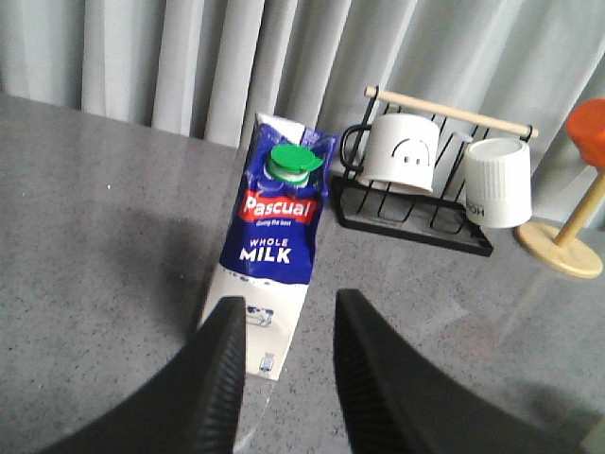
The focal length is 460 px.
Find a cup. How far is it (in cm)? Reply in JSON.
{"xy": [496, 163], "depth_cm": 57.8}
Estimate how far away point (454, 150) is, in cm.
68.9
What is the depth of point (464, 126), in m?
0.654
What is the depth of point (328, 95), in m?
0.756
